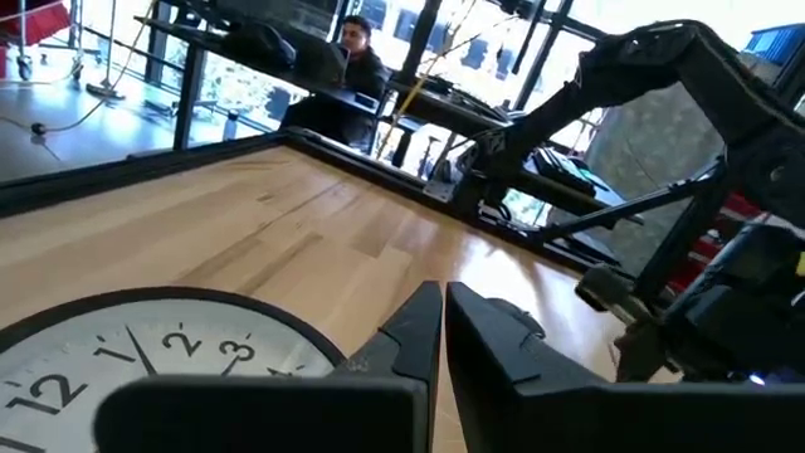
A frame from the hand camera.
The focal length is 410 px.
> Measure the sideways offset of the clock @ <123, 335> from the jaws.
181 millimeters left, approximately.
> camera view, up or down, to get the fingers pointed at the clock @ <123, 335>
Down from the camera's view.
